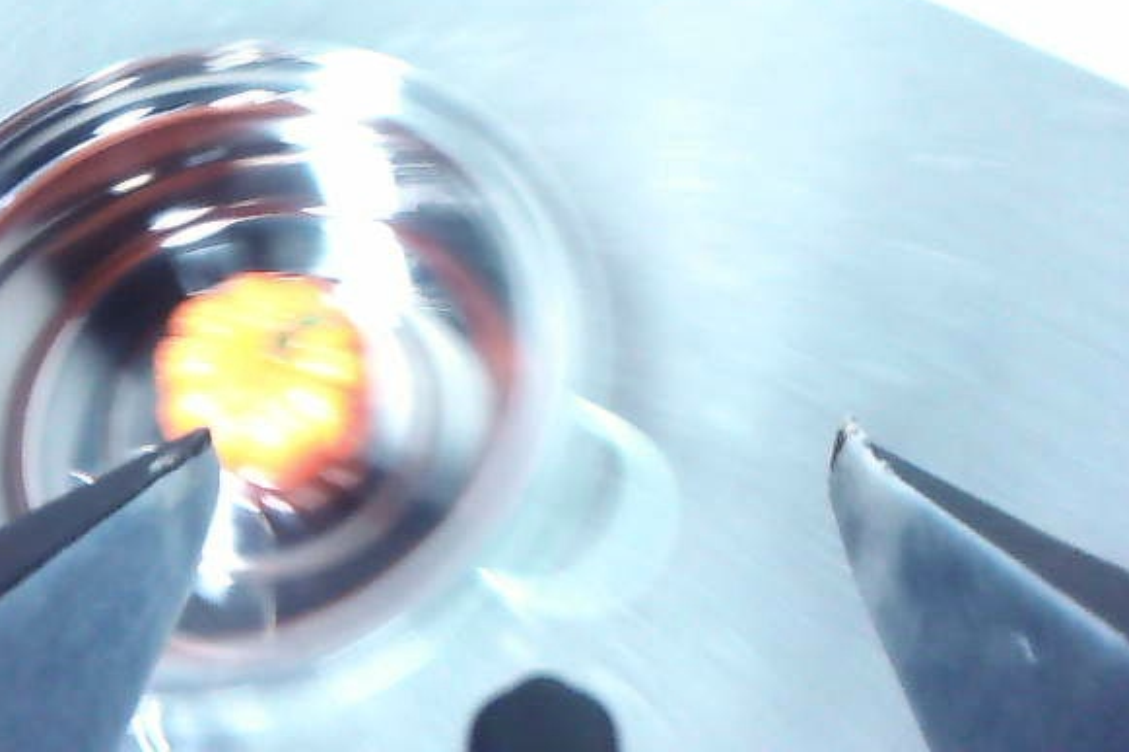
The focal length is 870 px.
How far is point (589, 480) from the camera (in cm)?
41.4
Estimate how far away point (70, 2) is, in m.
0.494
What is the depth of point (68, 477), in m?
0.331
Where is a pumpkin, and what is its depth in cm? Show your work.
Location: (261, 354)
Endpoints: (261, 273), (261, 486)
Size in pixels = 486 - 273 = 213 px
Real size ≈ 7.8 cm
Distance from the camera = focal length × real size / size in pixels = 870 × 7.8 / 213 = 31.9 cm
